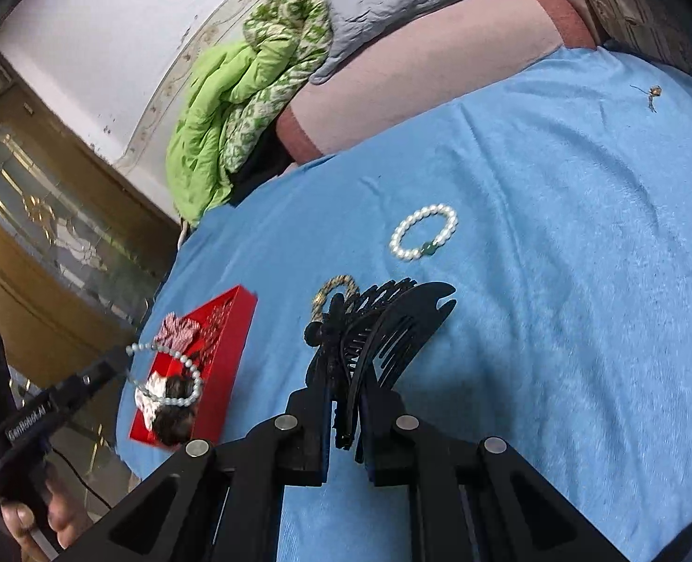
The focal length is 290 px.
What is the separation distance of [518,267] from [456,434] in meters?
0.125

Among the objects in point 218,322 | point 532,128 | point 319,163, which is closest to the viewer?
point 532,128

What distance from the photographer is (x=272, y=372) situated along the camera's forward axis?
278 millimetres

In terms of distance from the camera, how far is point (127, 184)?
102.5 centimetres

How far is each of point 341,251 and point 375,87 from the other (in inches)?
15.61

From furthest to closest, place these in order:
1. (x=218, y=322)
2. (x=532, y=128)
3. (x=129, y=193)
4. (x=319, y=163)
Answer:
(x=129, y=193) > (x=319, y=163) > (x=218, y=322) > (x=532, y=128)

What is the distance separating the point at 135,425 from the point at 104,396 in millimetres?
769

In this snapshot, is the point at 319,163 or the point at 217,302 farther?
the point at 319,163

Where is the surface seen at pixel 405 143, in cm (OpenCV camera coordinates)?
(9.6, -22.2, 41.9)

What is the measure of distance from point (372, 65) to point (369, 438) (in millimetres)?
627

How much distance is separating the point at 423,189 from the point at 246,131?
1.802ft

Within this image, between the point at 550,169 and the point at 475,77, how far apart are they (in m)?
0.361

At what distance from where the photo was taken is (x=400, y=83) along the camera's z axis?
0.473 metres

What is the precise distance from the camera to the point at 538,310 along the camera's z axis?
0.156 meters

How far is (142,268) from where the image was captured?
1068mm

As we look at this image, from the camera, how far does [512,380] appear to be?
14.2cm

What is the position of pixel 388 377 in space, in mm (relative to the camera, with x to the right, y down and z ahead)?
(21, 47, 134)

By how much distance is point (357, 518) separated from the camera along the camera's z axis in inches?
5.39

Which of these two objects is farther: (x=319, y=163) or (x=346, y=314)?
(x=319, y=163)

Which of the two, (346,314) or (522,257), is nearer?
(346,314)

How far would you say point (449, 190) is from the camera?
0.936 ft

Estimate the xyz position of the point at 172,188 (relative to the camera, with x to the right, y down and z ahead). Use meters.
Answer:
(-0.622, -0.339, 0.860)

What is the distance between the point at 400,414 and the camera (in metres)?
0.086
